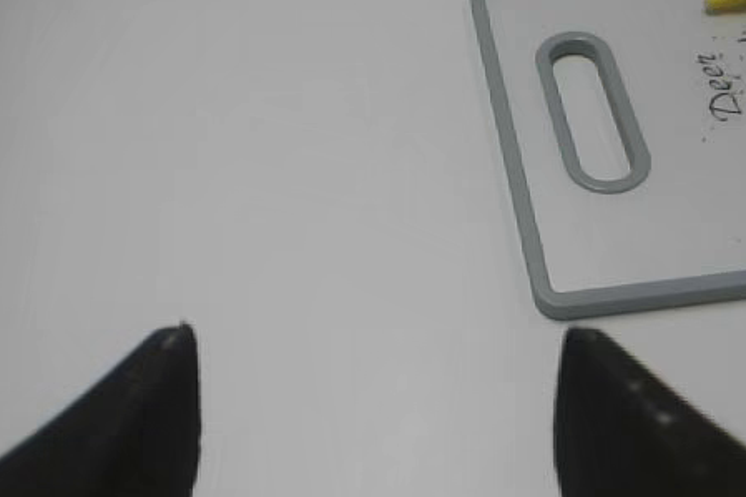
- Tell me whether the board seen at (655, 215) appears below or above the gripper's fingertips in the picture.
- Above.
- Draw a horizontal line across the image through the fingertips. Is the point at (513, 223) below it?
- No.
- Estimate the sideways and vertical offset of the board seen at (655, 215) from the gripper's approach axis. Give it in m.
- Right 0.133 metres, down 0.079 metres.
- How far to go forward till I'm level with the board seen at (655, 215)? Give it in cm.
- 24.7 centimetres.
